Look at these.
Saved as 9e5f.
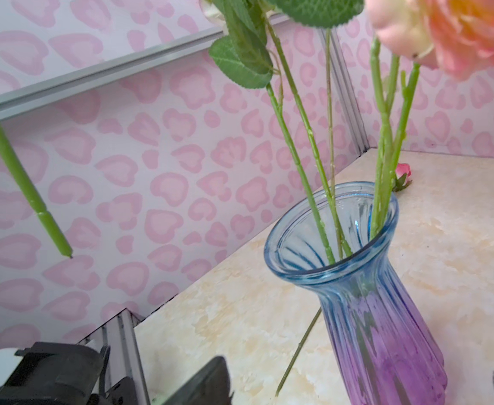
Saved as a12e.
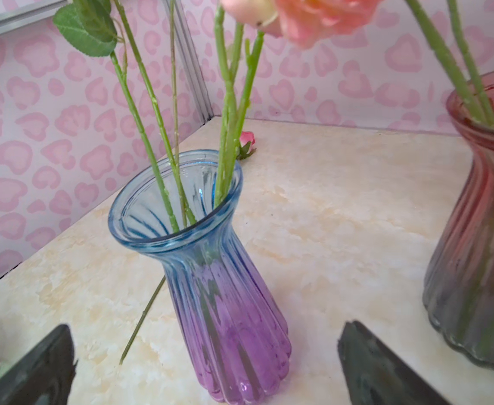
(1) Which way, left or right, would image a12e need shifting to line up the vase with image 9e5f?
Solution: Right
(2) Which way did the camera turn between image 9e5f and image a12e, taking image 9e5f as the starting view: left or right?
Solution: Right
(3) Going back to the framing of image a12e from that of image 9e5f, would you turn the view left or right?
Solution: Right
